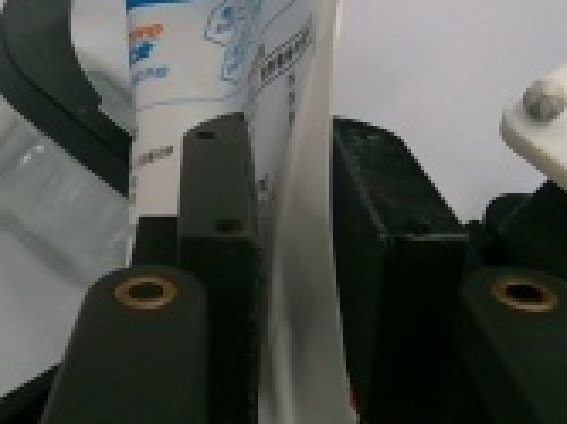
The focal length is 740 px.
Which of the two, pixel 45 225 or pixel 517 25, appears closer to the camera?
pixel 45 225

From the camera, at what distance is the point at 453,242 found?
0.264ft

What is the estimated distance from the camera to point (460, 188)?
0.34 meters

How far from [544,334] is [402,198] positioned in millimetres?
24

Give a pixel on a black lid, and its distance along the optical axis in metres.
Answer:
(62, 127), 0.160 metres

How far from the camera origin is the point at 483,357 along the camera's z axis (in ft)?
0.23

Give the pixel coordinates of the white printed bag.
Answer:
(266, 18)

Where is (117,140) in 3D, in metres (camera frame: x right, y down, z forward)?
(-0.037, -0.016, 0.161)

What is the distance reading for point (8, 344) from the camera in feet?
0.70

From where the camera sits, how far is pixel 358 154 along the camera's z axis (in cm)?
9.8

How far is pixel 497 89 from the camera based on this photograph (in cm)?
37.5

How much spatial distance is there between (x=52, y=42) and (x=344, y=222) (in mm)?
98

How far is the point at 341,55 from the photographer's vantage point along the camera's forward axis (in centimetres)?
32.7

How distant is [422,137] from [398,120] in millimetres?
14

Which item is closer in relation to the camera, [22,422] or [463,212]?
[22,422]

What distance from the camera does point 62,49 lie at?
161 millimetres

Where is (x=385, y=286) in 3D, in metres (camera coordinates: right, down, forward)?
(0.011, 0.008, 0.081)

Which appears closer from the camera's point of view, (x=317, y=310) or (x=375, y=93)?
(x=317, y=310)

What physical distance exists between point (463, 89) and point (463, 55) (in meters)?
0.02
